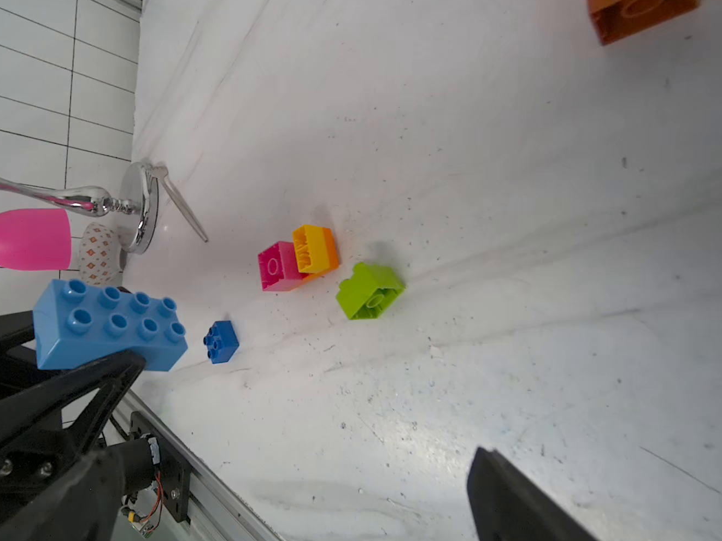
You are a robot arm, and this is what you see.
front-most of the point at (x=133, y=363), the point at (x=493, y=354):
the point at (x=133, y=363)
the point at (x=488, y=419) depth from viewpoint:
8.7 inches
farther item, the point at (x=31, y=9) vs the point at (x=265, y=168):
the point at (x=31, y=9)
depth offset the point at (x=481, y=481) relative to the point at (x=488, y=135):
-5.0 inches
